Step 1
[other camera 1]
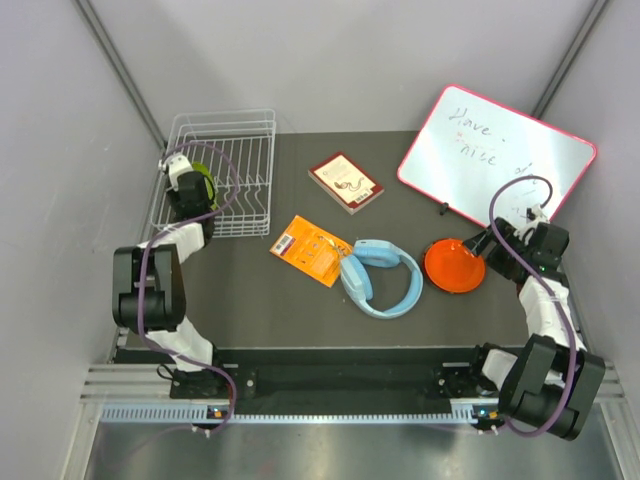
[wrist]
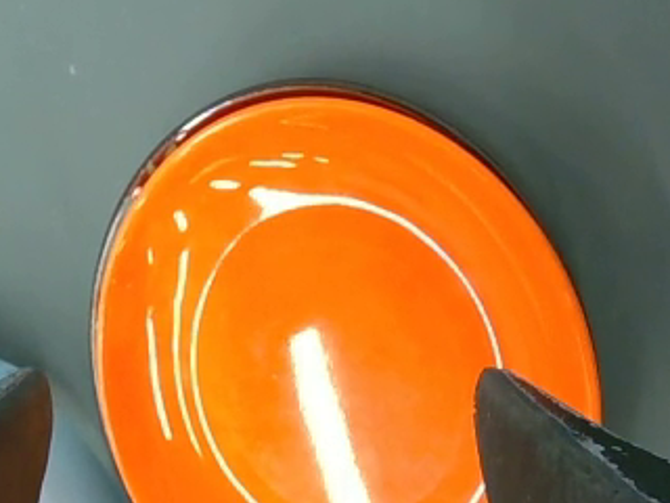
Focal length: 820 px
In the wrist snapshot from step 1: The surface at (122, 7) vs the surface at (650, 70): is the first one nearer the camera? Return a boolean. false
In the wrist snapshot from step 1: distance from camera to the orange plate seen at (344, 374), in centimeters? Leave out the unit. 22.5
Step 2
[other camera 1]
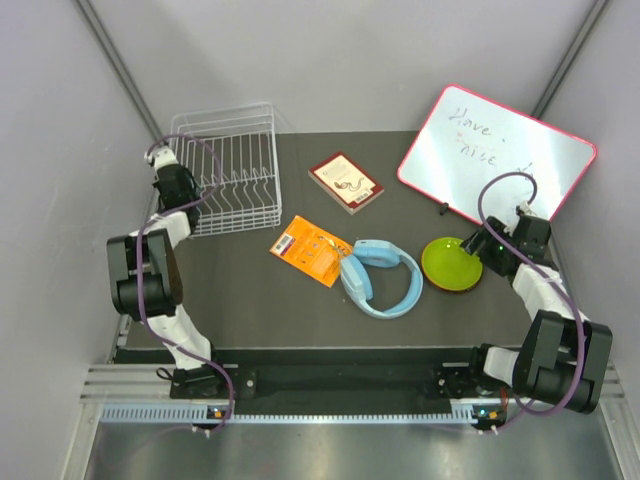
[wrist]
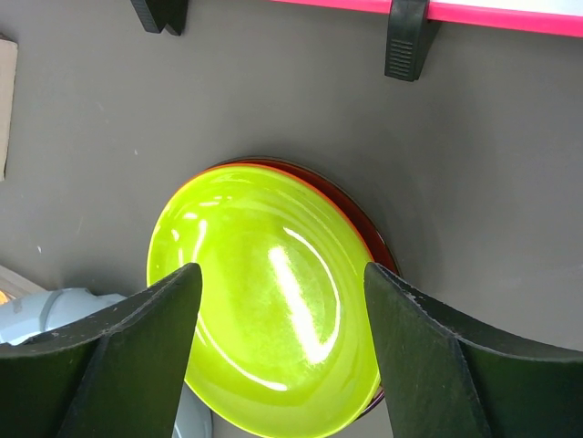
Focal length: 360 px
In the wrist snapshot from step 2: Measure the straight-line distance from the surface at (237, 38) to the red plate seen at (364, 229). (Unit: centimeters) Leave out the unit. 12.9
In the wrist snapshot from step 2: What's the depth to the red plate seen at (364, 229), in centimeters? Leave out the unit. 16.1
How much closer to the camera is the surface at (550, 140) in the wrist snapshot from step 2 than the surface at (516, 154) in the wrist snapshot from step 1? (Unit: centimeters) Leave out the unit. 6.5
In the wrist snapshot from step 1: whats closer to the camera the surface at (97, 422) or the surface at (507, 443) surface at (507, 443)
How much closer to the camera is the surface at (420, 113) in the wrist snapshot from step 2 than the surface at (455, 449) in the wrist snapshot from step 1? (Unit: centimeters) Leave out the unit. 4.7
